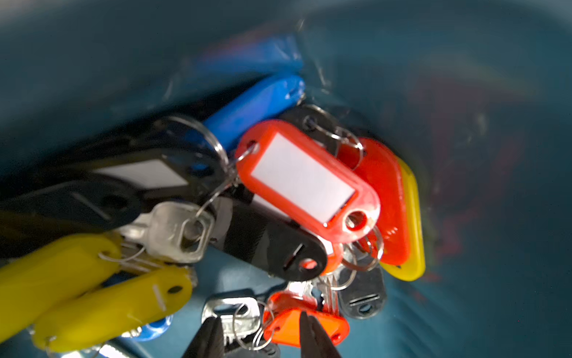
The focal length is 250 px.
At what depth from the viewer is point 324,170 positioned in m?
0.072

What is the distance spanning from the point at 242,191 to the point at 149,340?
0.074 metres

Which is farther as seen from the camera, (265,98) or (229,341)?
(229,341)

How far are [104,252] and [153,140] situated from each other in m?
0.036

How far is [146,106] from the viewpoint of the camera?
69mm

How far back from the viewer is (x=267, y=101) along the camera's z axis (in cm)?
7.1

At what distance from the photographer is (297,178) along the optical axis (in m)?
0.072

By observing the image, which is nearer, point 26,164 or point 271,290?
point 26,164

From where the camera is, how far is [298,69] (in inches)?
2.93

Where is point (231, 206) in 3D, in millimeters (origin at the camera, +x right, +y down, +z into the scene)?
(-17, 8, 74)

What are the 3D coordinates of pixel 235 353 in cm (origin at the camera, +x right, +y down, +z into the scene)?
(-2.3, 7.3, 10.6)

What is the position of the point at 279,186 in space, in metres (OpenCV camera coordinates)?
(-0.002, 0.002, 0.071)

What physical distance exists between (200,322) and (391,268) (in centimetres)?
7.9

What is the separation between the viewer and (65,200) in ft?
0.207

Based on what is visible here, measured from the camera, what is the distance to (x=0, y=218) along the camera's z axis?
0.198ft

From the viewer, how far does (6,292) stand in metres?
0.058

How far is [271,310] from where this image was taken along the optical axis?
0.104m

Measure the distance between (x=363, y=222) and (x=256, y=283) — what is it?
5.0cm

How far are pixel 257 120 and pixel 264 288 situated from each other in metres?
0.066

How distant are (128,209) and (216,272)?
4.1cm

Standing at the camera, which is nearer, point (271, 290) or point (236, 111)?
point (236, 111)
